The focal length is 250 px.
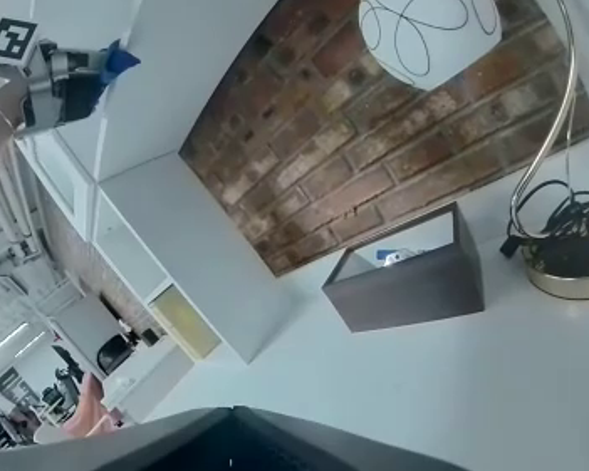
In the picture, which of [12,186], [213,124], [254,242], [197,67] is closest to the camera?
[197,67]

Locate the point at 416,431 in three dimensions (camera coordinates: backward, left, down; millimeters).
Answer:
(-197, -130, 180)

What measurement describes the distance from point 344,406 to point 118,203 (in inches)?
21.27

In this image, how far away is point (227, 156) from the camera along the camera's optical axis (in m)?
0.65

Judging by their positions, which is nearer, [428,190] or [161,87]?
[161,87]

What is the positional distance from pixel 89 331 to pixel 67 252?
37.40 inches

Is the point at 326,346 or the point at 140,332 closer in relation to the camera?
the point at 326,346

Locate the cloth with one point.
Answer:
[116,59]

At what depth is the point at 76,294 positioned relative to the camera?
2.51 meters

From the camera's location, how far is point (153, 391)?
3.267 ft

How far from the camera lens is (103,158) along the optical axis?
15.10 inches

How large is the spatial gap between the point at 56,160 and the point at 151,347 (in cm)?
151.6

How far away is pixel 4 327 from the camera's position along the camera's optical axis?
225.2 centimetres

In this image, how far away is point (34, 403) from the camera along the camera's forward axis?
93.61 inches

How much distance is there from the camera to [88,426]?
1.40m

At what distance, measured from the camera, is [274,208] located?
0.67 m

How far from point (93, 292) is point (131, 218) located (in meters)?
2.75

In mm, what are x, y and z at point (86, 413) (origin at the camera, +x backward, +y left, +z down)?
(-1469, 1908, 1619)
